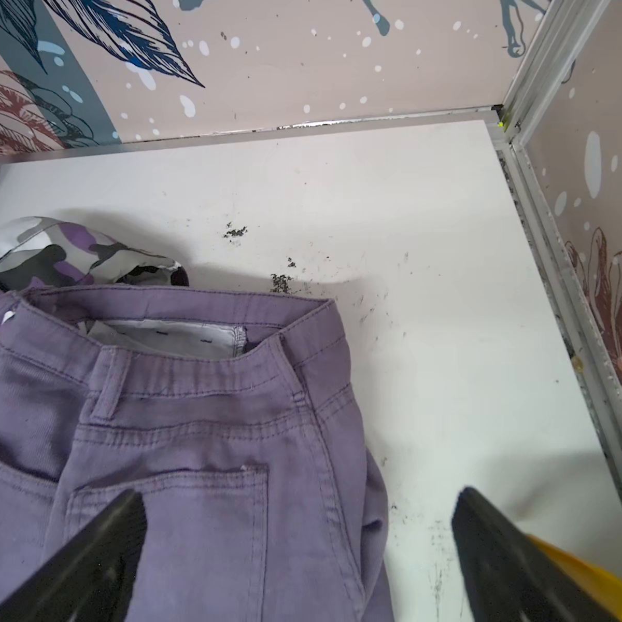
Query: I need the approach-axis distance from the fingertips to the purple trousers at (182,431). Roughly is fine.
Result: approx. 13 cm
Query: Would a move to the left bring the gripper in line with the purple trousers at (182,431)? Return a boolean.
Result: true
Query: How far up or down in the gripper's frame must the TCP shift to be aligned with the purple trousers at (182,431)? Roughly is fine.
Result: down by 10 cm
